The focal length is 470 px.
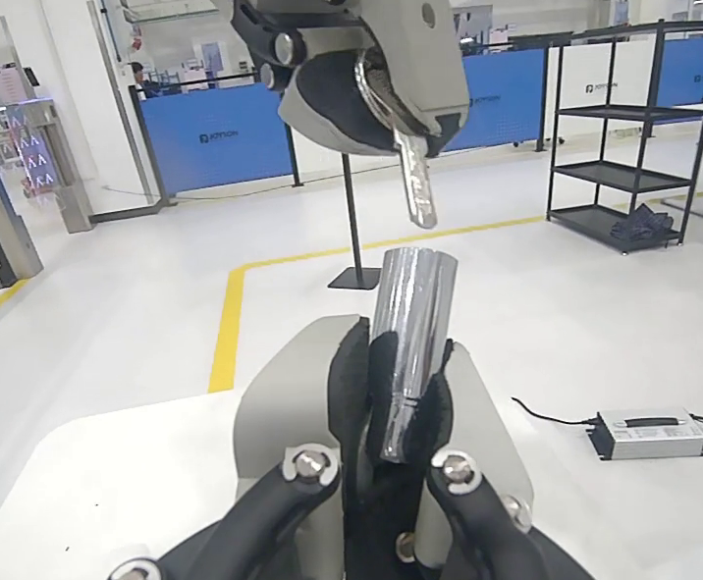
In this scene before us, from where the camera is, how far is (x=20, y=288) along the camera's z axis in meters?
3.36

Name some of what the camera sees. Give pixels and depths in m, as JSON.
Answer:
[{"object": "chrome cylinder", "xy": [411, 342], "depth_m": 0.107}]

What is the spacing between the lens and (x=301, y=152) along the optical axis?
5302mm

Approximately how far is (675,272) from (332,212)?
2.59 metres

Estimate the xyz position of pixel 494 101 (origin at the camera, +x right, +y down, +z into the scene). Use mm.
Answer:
(1556, -2039, 5368)

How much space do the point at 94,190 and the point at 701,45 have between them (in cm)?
626.3

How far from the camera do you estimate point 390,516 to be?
0.10 metres

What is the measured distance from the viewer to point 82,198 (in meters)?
4.67

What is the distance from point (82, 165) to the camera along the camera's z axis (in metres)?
4.72

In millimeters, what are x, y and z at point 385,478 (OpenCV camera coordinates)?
(8, 42, 101)

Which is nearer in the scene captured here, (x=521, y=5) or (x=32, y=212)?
(x=32, y=212)

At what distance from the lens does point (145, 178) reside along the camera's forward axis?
495.5 centimetres

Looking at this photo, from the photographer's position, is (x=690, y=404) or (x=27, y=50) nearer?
(x=690, y=404)

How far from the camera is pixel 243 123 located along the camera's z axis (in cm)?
511.7

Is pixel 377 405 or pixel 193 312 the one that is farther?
pixel 193 312

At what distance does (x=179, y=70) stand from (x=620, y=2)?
524.8 cm

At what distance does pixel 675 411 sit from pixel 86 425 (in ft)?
4.82

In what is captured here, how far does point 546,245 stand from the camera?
2.83 meters
